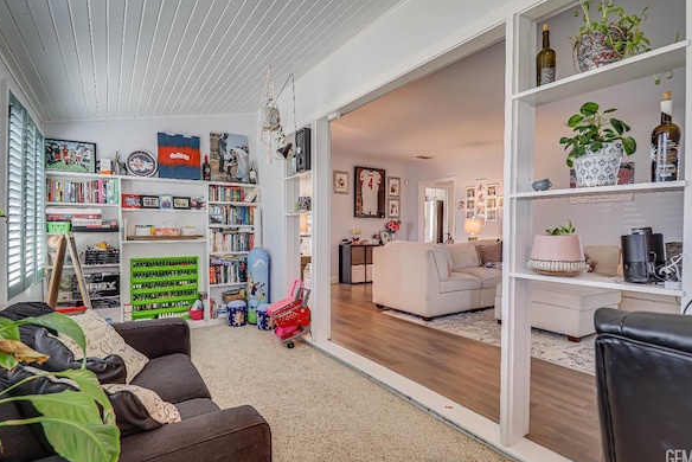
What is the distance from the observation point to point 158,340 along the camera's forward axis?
2.25 metres

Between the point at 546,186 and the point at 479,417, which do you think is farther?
the point at 479,417

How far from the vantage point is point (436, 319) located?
15.0ft

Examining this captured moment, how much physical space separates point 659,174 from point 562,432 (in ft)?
4.85

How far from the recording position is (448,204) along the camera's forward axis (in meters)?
9.38

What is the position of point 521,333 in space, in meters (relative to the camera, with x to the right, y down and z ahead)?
(0.90, 0.53, 1.97)

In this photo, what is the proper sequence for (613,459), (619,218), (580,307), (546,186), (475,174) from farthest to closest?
(475,174) > (619,218) > (580,307) > (546,186) > (613,459)

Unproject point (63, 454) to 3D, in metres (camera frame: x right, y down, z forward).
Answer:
(-0.47, 0.37, 0.62)

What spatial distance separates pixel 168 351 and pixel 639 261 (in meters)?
2.43

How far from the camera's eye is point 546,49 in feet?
6.02

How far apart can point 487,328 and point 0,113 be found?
4.52m

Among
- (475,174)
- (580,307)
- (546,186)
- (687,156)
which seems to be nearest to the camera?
(687,156)

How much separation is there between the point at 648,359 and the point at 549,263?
1080 mm

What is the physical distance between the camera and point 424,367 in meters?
3.05

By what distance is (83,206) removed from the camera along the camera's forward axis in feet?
12.9

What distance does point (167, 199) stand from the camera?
430 centimetres

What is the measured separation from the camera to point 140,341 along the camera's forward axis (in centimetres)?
219

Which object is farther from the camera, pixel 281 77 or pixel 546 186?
pixel 281 77

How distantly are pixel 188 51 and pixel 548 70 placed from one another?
2.36m

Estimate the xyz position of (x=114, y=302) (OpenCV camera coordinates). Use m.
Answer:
(-2.51, 0.78, 4.01)

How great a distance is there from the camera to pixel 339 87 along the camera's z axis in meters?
3.25

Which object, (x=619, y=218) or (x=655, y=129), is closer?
(x=655, y=129)

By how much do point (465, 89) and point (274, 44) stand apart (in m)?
2.16
